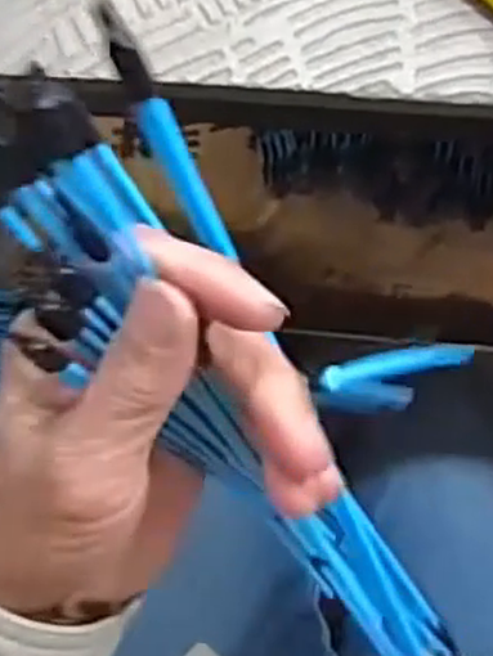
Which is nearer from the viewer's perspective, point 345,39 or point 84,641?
point 84,641

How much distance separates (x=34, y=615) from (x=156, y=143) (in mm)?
135

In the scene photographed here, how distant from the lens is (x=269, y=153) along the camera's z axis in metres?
0.945

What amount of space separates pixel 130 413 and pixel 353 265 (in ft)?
2.631

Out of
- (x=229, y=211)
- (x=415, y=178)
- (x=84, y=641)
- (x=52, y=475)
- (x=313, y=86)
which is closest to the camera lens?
(x=52, y=475)

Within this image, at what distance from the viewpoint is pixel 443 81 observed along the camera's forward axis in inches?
15.40

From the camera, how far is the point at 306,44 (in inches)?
15.57

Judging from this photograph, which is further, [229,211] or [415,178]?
[229,211]

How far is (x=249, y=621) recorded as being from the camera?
549mm

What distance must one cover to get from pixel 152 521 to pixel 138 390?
1.071 feet

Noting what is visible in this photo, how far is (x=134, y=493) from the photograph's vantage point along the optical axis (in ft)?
0.787

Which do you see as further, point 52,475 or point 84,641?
point 84,641

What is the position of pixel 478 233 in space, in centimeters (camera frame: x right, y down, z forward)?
(23.3, -9.3, 98.6)

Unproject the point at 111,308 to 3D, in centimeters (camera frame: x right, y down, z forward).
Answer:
(-3.3, -0.5, 23.1)

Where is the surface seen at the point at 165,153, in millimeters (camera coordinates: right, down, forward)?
(-20, -41, 229)

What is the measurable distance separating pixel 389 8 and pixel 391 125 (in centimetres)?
48.7

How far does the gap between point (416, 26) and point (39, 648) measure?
27.9 centimetres

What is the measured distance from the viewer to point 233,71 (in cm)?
39.5

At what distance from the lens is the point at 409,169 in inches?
32.77

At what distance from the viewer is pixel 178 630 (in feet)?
1.764

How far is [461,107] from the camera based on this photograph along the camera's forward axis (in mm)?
392

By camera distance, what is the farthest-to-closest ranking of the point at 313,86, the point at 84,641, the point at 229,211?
the point at 229,211
the point at 313,86
the point at 84,641
